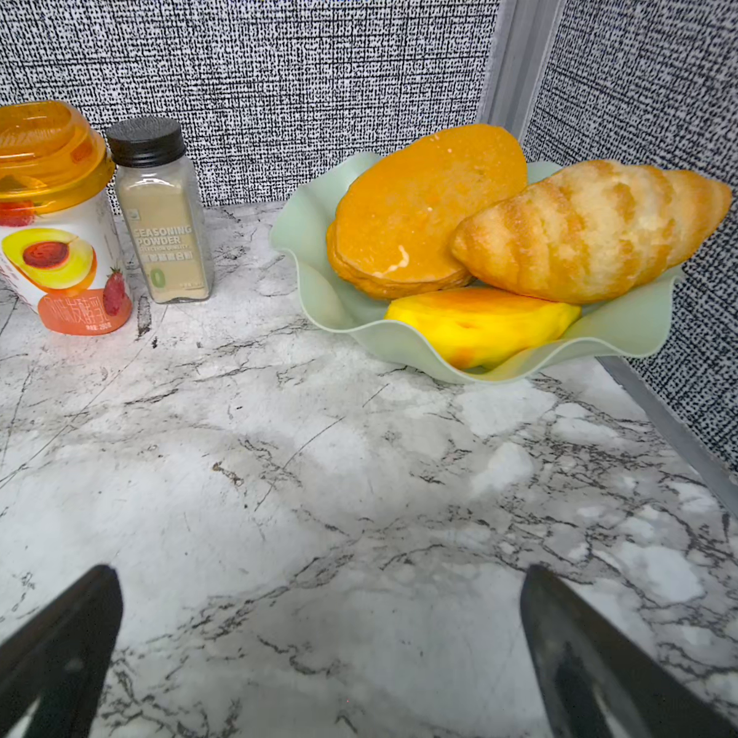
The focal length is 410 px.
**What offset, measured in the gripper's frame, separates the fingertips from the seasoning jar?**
Left 10.3 centimeters, then up 4.5 centimeters, then forward 21.0 centimeters

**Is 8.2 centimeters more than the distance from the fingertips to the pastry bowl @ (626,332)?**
Nope

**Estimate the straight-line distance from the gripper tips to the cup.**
23.0 centimeters

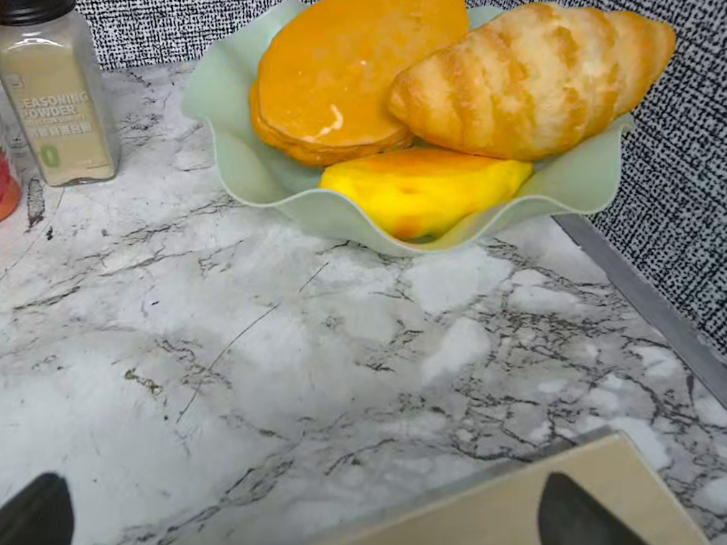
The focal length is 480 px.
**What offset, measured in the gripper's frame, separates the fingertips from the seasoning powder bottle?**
Left 13.7 centimeters, then up 4.0 centimeters, then forward 19.9 centimeters

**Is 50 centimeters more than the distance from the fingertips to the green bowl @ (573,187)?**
Yep

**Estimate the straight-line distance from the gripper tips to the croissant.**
20.4 centimeters

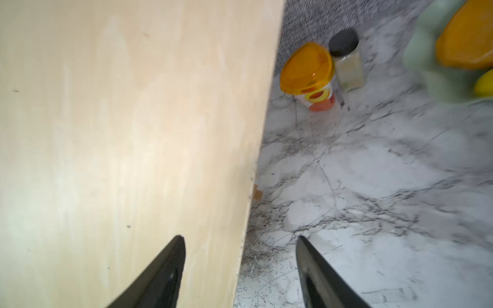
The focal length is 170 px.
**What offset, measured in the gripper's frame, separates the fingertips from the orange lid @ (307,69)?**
Right 11.6 centimeters, then up 7.0 centimeters, then forward 27.0 centimeters

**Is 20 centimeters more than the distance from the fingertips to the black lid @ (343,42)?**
Nope

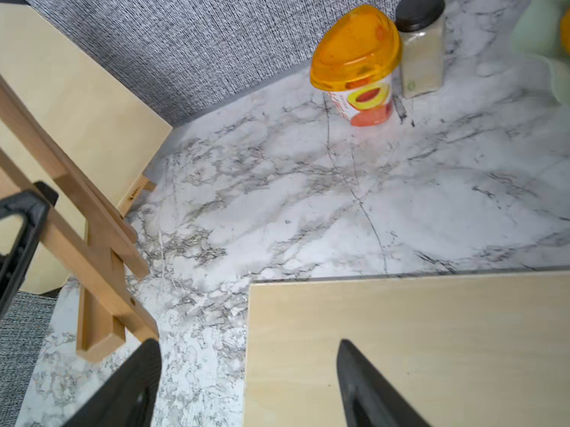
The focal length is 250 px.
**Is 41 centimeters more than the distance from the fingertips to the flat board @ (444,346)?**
Yep

